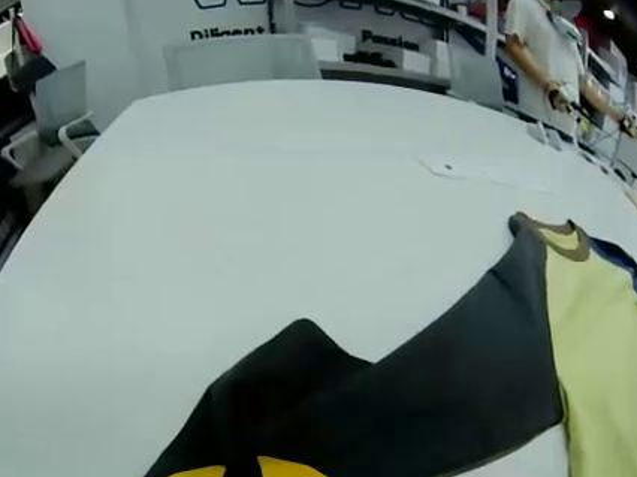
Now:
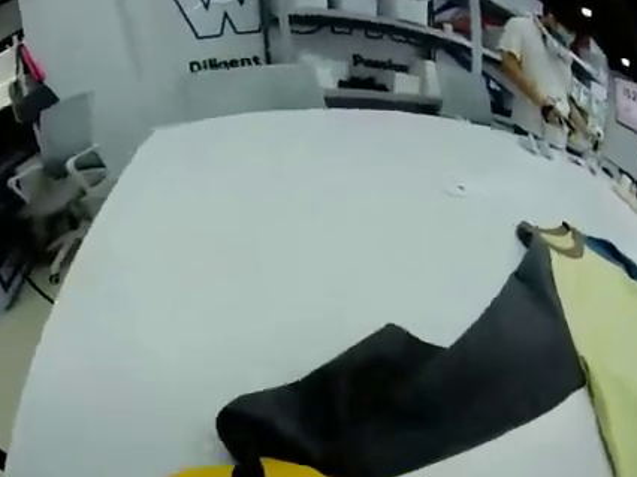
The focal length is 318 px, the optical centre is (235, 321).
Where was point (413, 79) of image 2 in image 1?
[423, 58]
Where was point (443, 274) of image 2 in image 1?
[408, 265]
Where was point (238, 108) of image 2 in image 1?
[229, 77]
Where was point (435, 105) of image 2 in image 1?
[444, 86]
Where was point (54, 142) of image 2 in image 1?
[50, 111]
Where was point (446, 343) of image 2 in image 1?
[393, 353]
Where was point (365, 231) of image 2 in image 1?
[323, 209]
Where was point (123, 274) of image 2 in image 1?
[62, 254]
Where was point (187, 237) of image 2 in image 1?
[130, 214]
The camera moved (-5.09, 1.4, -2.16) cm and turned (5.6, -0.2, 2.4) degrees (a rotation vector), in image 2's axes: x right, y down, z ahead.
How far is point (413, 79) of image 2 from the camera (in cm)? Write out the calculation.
Same point in image 1: (423, 58)
Lens distortion: too large to triangulate
Depth by eye ≈ 149.5 cm
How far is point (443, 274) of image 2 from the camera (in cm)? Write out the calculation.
Same point in image 1: (408, 265)
Lens distortion: too large to triangulate
Depth by eye ≈ 21.3 cm
